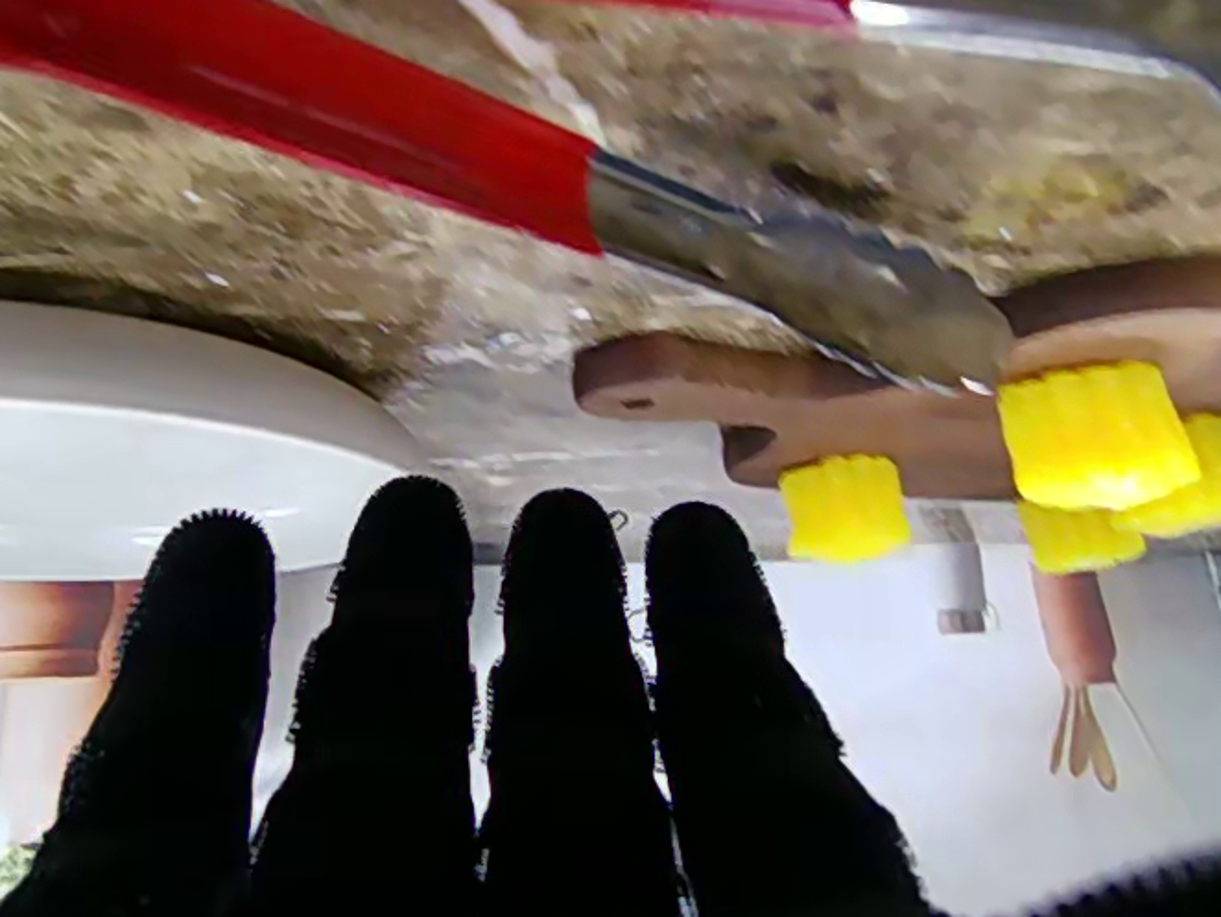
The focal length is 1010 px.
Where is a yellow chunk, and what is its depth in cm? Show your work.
Location: (1100, 445)
Opposite edges: (1081, 368), (1115, 510)
Apparent size = sqrt((1115 - 1081)**2 + (510 - 368)**2) = 146 px
Real size ~ 4.1 cm
Depth = focal length * real size / apparent size = 1010 * 4.1 / 146 = 28.4 cm
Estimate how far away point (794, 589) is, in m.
0.78
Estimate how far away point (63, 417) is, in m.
0.30
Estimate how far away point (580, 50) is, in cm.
16.2
